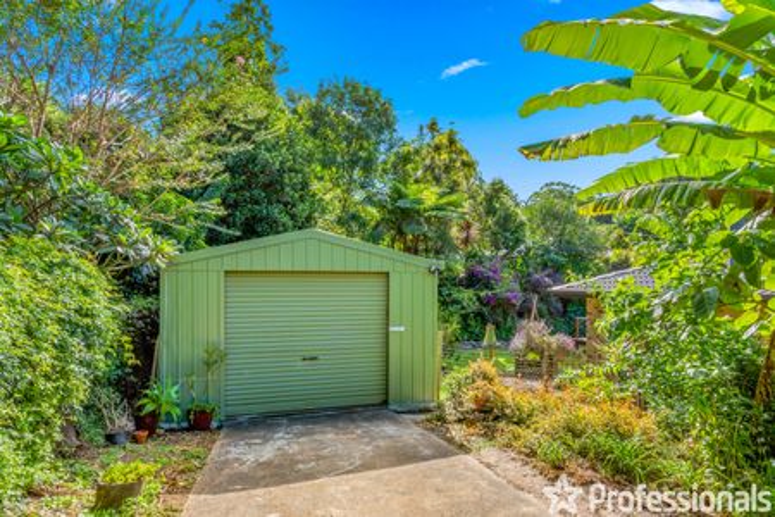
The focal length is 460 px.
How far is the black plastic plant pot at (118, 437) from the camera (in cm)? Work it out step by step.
Opposite edges: (105, 437), (129, 437)
Actual size ≈ 30.8 cm
Size in pixels = 129 - 105 = 24 px
Depth = focal length * actual size / size in pixels = 460 * 30.8 / 24 = 590.3 cm
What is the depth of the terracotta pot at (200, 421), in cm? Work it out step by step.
Opposite edges: (190, 419), (212, 419)
Actual size ≈ 31.2 cm
Size in pixels = 212 - 190 = 22 px
Depth = focal length * actual size / size in pixels = 460 * 31.2 / 22 = 652.4 cm
